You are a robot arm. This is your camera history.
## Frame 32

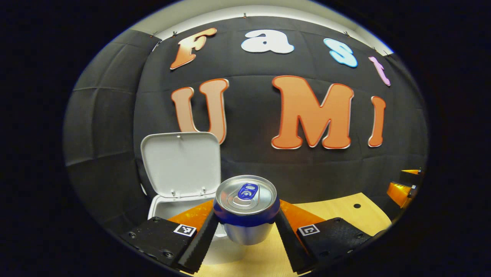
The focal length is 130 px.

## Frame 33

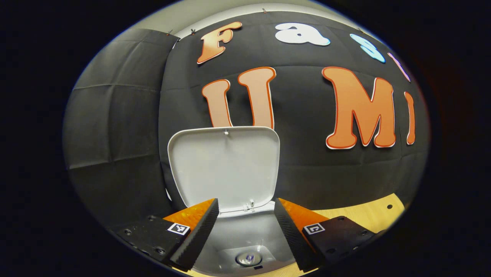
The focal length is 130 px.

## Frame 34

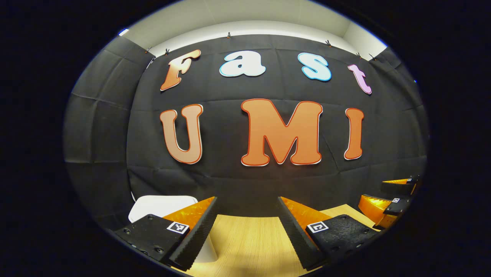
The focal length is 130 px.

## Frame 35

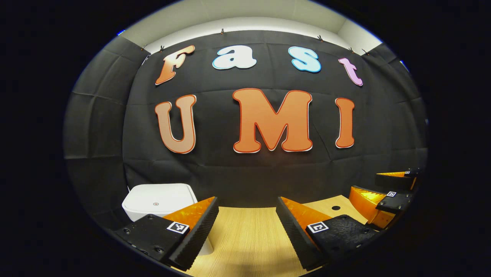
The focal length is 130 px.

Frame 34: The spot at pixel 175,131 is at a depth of six hundred twenty-four millimetres.
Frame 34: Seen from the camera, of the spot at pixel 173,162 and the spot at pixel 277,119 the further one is the spot at pixel 173,162.
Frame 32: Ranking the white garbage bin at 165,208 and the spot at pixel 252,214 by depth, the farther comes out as the white garbage bin at 165,208.
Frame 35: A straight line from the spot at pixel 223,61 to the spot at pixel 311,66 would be five hundred thirty-three millimetres long.
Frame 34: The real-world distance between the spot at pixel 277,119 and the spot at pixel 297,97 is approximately one hundred eighty millimetres.
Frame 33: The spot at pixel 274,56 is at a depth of three hundred fifty-nine millimetres.
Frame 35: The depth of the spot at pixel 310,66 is five hundred thirty-five millimetres.
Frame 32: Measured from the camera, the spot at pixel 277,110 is four hundred forty-seven millimetres away.
